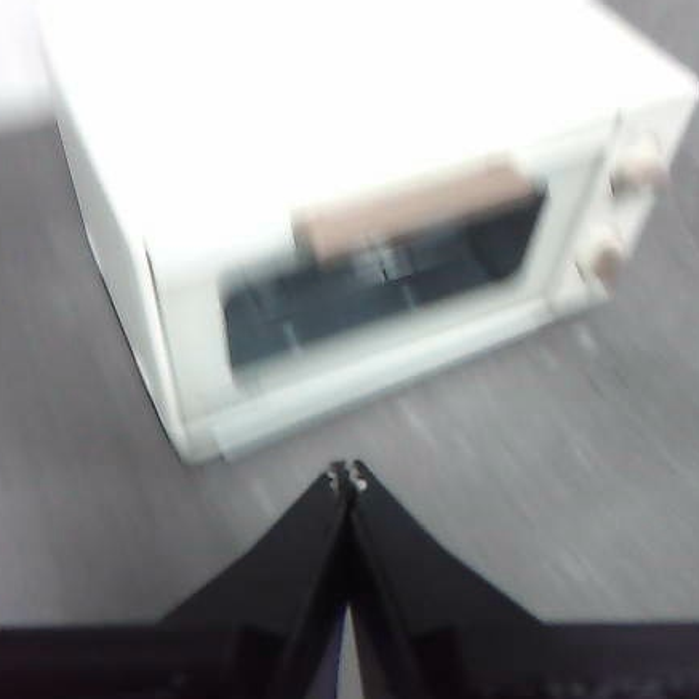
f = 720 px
how far to the oven at x=367, y=194 from the fingertips
[cm] Leave out the unit. Answer: 27.7
